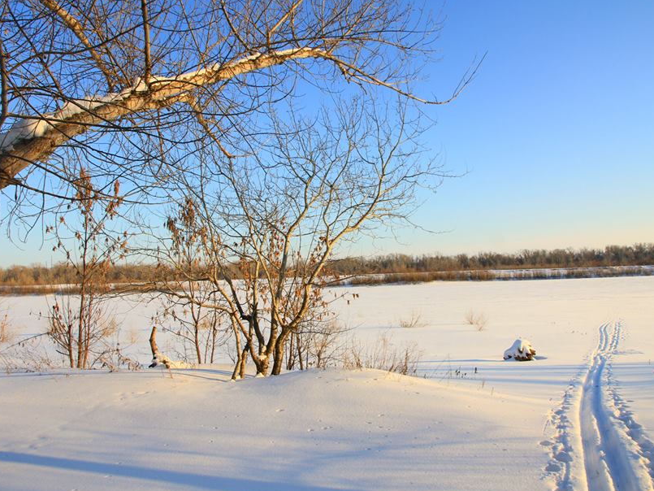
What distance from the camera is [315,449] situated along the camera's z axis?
12.9ft

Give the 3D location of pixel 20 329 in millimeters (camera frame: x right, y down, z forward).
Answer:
(-12299, 3377, 19441)

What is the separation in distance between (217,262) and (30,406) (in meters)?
3.01

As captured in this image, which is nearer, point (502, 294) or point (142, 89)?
point (142, 89)

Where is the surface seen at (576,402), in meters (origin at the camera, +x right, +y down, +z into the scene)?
(3.25, 2.05, 6.52)

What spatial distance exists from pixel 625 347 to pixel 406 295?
23385 millimetres

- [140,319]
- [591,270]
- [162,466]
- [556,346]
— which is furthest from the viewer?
[591,270]

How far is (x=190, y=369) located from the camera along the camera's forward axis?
7.10 meters

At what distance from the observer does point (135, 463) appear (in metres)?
3.60

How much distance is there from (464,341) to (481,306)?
11455 millimetres

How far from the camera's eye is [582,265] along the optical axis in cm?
6560

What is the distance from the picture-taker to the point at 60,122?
3182 millimetres

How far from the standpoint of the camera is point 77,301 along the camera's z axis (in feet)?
39.3

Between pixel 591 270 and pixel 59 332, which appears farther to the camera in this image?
pixel 591 270

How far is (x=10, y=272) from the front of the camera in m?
32.3

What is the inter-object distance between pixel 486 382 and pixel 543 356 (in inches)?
196

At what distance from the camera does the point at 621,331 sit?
16830 millimetres

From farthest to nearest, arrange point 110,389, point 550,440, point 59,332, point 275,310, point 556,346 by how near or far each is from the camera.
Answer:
point 556,346 → point 59,332 → point 275,310 → point 110,389 → point 550,440

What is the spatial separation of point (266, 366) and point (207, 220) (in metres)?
2.36

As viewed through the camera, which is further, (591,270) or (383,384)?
(591,270)

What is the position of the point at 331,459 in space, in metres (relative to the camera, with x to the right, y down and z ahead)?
(0.04, 1.62, 3.73)

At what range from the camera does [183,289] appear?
7381 mm

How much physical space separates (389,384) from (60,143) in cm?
417
